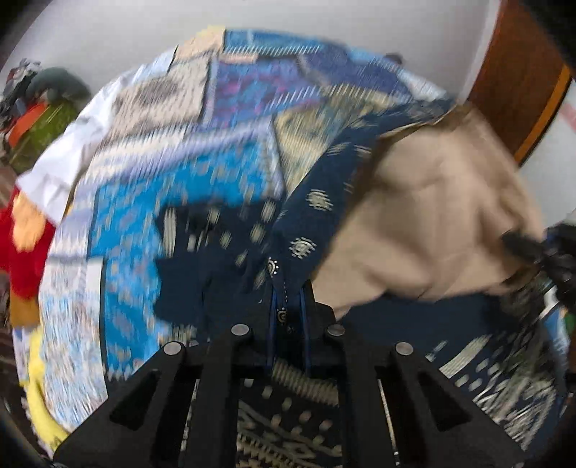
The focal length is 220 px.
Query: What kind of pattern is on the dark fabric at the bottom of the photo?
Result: A light floral print
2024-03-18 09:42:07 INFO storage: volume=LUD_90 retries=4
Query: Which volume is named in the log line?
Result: LUD_90
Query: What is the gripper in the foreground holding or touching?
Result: It is at a fold of dark navy fabric.
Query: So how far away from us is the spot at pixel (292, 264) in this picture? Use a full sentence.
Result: From the viewpoint of this photo, the spot at pixel (292, 264) is 10.8 centimeters away.
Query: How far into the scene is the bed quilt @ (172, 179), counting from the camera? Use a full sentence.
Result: The depth at the bed quilt @ (172, 179) is 24.2 centimeters.
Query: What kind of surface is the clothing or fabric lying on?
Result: A patchwork quilt
